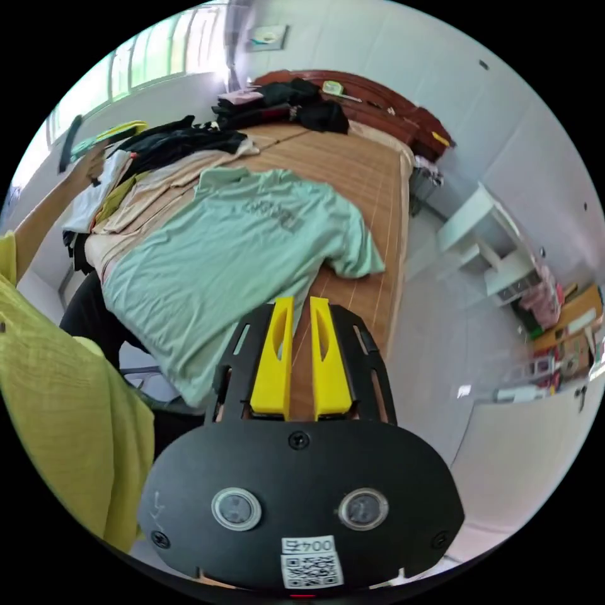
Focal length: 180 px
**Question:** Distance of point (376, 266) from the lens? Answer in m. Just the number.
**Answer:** 0.468

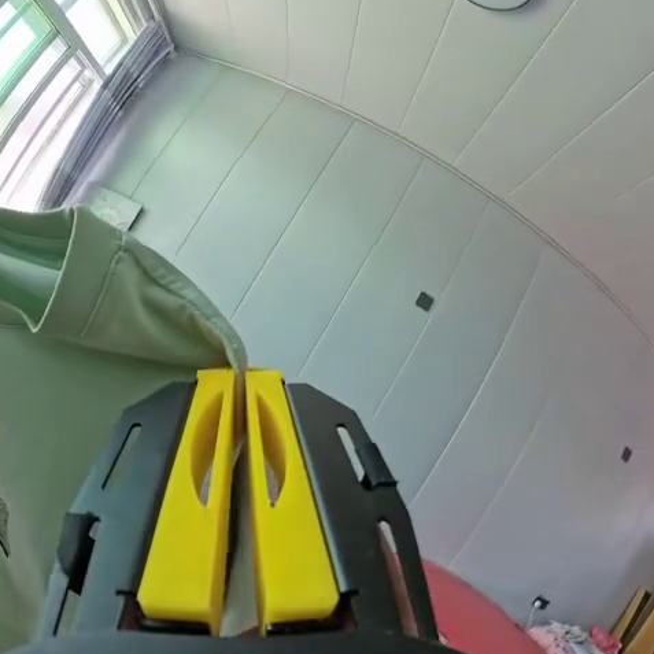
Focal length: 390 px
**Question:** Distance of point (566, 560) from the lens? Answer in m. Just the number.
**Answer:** 2.506

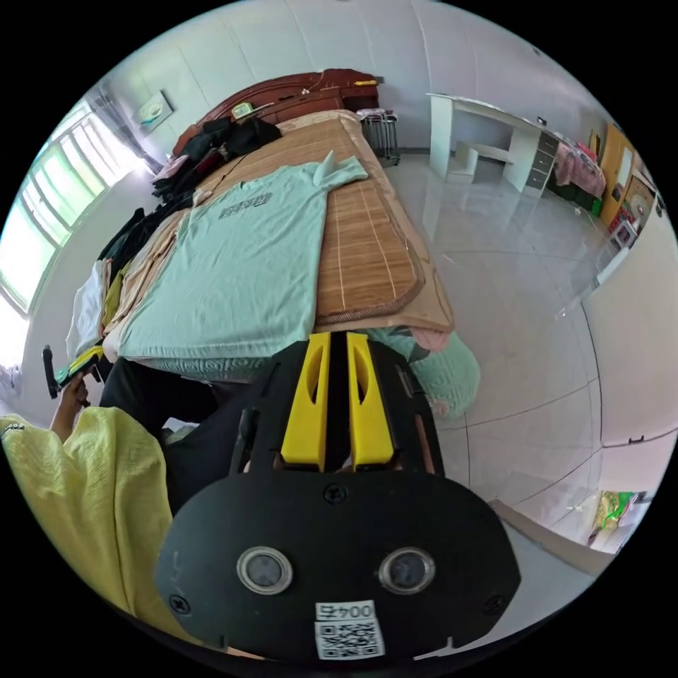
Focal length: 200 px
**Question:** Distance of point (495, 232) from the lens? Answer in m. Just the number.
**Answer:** 1.049

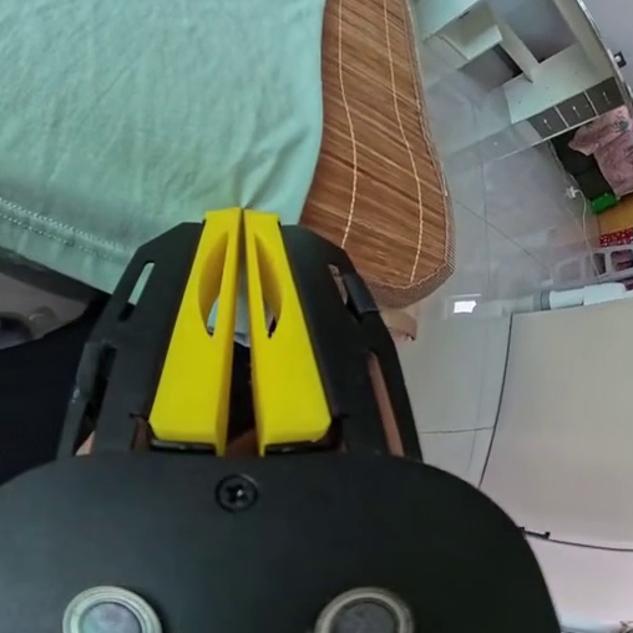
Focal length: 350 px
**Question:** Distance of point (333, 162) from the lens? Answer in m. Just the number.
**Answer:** 0.223

